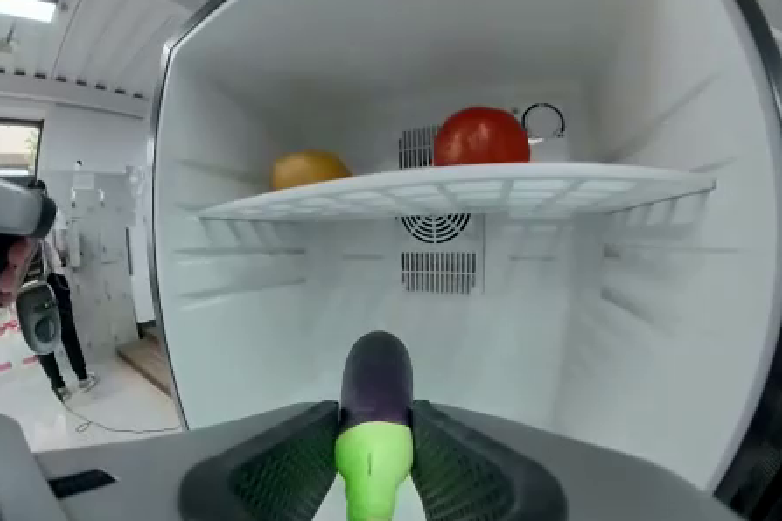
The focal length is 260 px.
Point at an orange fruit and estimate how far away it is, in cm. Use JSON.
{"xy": [312, 172], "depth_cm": 23.1}
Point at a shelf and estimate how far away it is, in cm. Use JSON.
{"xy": [585, 189], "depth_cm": 12.2}
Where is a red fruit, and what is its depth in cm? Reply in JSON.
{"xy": [480, 135], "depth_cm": 16.8}
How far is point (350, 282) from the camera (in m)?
0.354
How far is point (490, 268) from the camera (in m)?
0.280
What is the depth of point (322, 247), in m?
0.365
